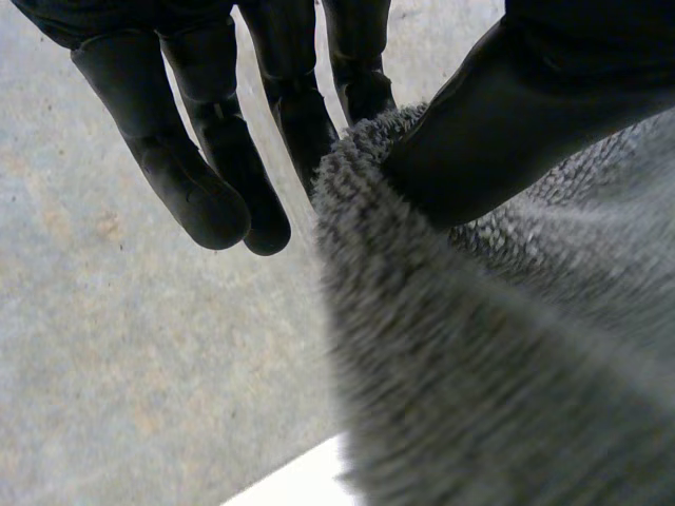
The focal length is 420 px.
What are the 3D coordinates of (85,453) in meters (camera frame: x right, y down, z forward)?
(-0.320, 0.250, 0.519)

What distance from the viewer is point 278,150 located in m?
0.625

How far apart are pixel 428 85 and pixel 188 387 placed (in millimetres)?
610

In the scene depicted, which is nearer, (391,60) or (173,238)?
(173,238)

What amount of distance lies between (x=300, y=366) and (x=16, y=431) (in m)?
0.357

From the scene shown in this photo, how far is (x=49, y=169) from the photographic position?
53.7 cm

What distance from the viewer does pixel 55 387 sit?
1.696ft

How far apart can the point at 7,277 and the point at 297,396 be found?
0.406 m

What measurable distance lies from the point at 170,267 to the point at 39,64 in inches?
12.44

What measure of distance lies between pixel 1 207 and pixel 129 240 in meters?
0.154

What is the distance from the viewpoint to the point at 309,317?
0.616 metres

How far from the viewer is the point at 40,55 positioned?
54.4cm

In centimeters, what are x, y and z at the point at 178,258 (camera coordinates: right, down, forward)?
(-22.1, 0.3, 57.1)

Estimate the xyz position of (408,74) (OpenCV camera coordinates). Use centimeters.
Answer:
(11.9, -30.8, 69.7)

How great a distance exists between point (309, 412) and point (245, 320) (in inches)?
6.46

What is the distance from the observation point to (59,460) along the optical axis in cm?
51.1

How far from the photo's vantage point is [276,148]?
2.048 ft

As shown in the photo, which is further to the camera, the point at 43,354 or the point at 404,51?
the point at 404,51

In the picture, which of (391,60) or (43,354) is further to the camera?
(391,60)

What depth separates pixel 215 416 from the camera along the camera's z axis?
56.6cm

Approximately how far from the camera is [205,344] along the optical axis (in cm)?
57.1
